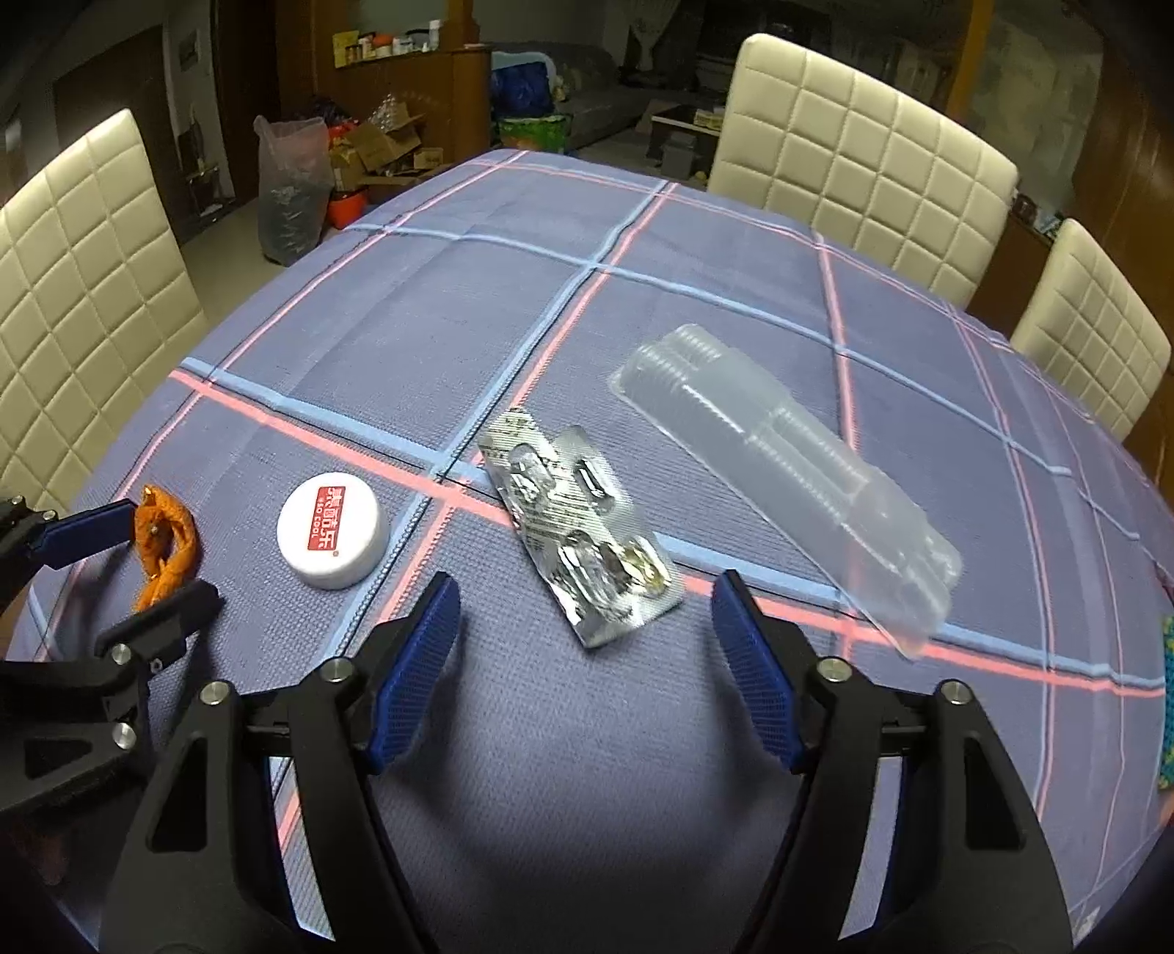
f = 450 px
[request] Sweeping a sheet leftward across the whole view, which ends up covered last: the white round cap at (332, 528) or the foil packet at (588, 541)?
[reply] the white round cap
[request] With the photo rotated by one half turn, is the foil packet at (588, 541) to the left or right of the white round cap at (332, 528)?
[reply] left
